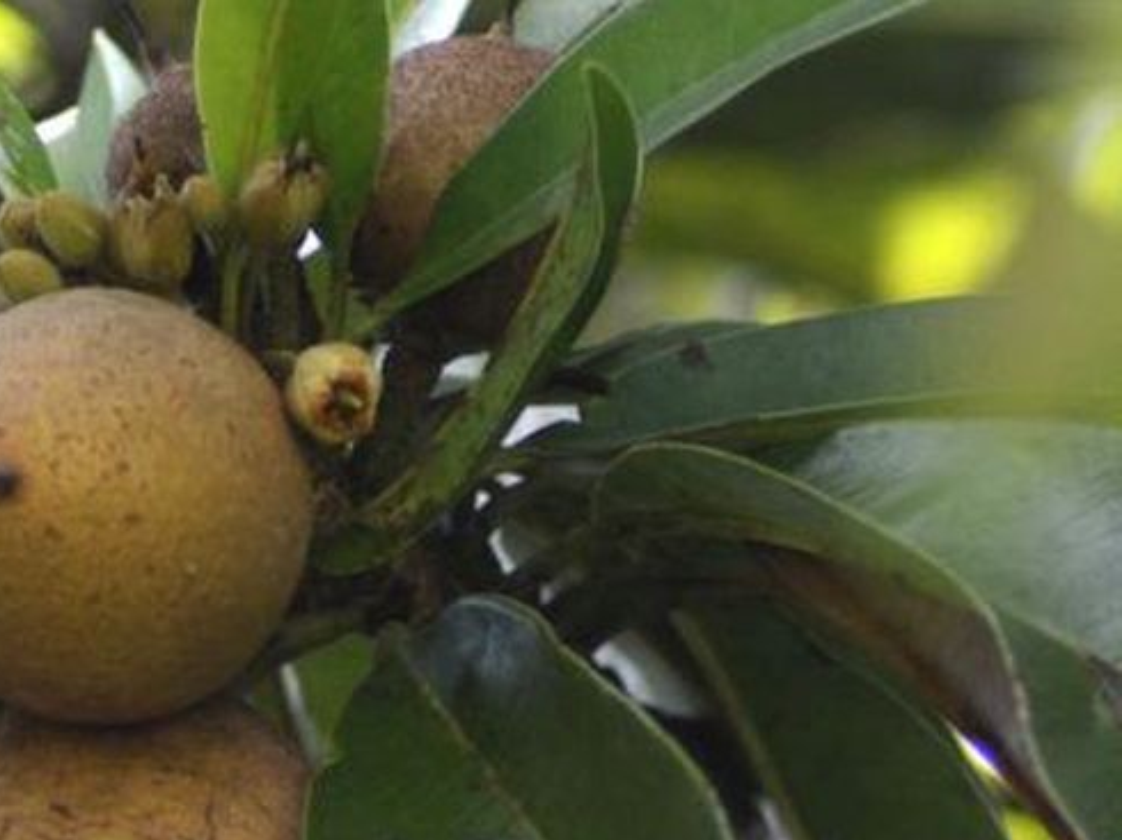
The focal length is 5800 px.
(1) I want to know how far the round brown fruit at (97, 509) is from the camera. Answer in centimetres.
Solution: About 68.7 cm.
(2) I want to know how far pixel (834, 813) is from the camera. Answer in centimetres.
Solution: About 77.1 cm.
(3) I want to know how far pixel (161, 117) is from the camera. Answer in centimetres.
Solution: About 76.3 cm.
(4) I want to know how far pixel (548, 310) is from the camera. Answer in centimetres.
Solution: About 70.8 cm.
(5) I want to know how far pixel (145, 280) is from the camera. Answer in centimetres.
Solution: About 72.9 cm.
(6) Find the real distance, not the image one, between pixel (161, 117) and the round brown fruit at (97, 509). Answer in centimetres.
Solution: Looks like 9.3 cm.
